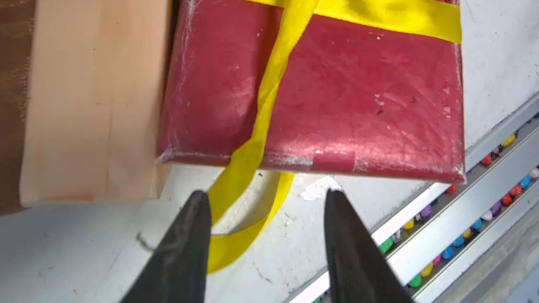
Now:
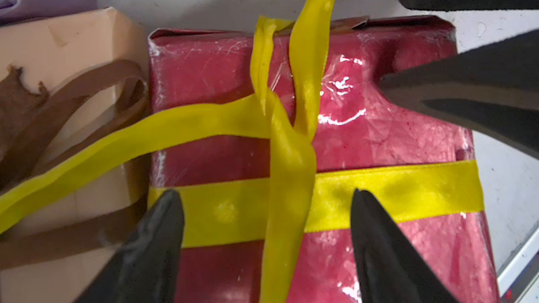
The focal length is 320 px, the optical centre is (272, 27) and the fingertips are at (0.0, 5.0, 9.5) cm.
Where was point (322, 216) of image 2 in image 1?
[332, 5]
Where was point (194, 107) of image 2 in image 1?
out of view
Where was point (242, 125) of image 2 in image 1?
out of view
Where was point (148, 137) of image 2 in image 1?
out of view
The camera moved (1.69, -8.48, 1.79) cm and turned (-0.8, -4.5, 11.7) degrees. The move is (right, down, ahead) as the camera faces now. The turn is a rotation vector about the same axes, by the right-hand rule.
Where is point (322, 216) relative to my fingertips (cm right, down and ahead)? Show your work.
Match in image 1: (332, 5)
Lens distortion: small
Corrected for the turn = (332, 5) rotated by (0.8, 4.5, -11.7) degrees = (352, -14)
Parallax in y = -14 - 216 = -230 px
Pixels from centre = -14 - 27 = -41 px
Depth = (focal length * move down - pixels from centre * move ahead) / parallax = (320 * (-8.48) - (-41) * 1.79) / (-230) = (-2713.6 - (-73.39)) / (-230) = -2640.21 / (-230) = 11.5 cm
Right of the camera ≈ 1.8 cm
Down from the camera ≈ 6.4 cm
Offset = (right, down, depth) - fingertips = (1.8, 6.4, 11.5) - (0.0, 5.0, 9.5) = (1.8, 1.4, 2.0) cm
Is that point where the fingertips would close? no
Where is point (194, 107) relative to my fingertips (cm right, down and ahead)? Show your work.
Match in image 1: out of view, so can't triangulate
Depth by eye ≈ 12.2 cm
Right of the camera ≈ -3.0 cm
Down from the camera ≈ 2.8 cm
Offset = (right, down, depth) - fingertips = (-3.0, 2.8, 12.2) - (0.0, 5.0, 9.5) = (-3.0, -2.2, 2.7) cm
Is that point where the fingertips would close? no
